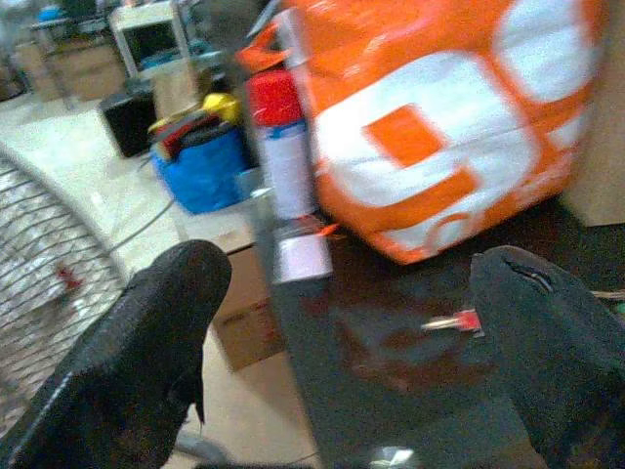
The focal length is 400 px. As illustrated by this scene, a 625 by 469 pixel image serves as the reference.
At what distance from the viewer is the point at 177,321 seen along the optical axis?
0.248ft

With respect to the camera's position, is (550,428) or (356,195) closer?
(550,428)

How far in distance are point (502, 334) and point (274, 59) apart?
0.45 m

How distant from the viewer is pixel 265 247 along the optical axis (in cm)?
53.4

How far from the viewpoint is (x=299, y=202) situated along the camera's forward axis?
532mm

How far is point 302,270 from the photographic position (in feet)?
1.56

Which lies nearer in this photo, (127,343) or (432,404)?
(127,343)

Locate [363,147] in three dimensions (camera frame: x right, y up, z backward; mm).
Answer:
(47, 83, -383)

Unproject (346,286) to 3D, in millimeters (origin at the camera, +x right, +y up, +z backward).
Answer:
(35, -60, -446)

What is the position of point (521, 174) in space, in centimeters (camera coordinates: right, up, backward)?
(22.5, 6.4, -43.0)

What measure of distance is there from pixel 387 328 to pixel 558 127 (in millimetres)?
278

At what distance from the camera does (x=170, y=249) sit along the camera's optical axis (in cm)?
8.9

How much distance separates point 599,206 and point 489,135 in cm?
18.2

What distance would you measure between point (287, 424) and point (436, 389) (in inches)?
26.82

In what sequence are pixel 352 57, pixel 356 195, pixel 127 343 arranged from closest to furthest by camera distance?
1. pixel 127 343
2. pixel 352 57
3. pixel 356 195

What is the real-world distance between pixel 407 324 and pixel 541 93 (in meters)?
0.26

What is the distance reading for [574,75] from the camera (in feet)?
1.27

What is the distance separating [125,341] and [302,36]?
359 mm

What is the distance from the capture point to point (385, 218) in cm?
42.2

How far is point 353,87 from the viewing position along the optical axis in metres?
0.36

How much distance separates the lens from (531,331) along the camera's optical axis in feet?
0.24

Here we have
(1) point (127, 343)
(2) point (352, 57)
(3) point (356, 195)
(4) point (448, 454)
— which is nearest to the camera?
(1) point (127, 343)
